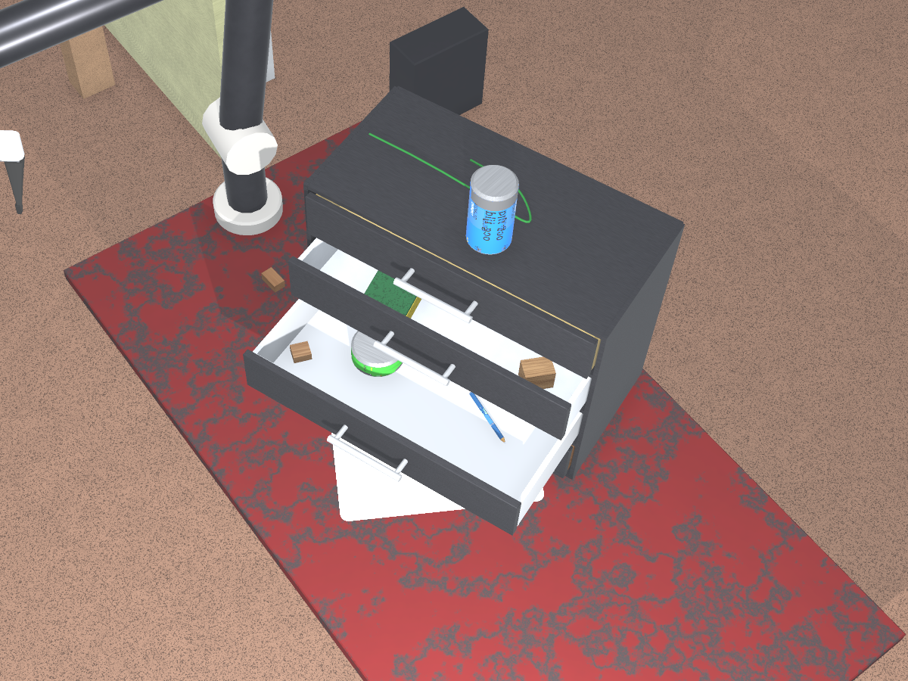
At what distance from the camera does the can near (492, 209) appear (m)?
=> 1.79
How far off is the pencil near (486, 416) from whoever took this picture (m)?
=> 2.04
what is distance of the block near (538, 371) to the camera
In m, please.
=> 1.94
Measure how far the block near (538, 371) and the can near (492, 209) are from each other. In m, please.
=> 0.28
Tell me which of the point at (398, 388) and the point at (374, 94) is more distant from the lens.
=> point at (374, 94)
